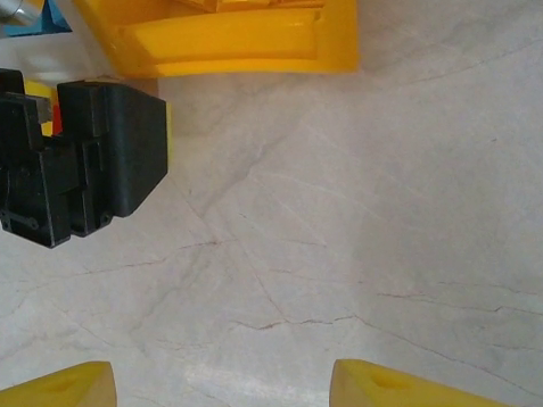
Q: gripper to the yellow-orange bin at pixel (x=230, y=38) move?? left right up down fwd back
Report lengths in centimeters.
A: right 0.5cm, up 5.7cm and forward 13.3cm
